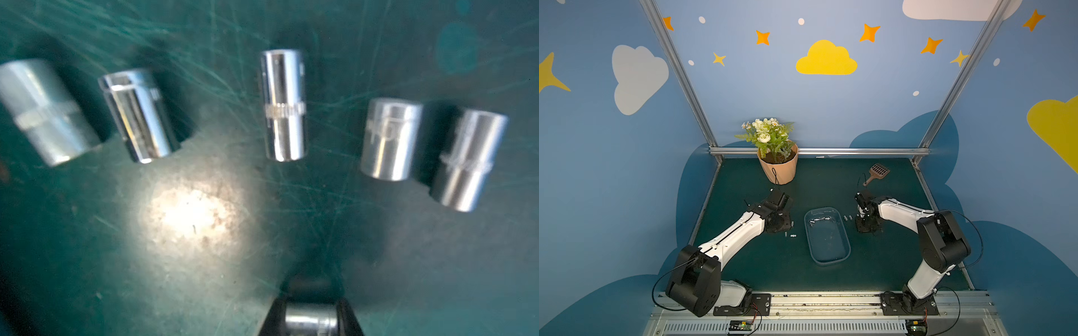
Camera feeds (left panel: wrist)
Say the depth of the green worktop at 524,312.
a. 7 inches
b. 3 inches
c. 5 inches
b
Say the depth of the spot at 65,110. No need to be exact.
3 inches
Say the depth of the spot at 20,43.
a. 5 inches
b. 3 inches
b
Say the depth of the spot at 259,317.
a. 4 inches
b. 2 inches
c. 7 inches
a
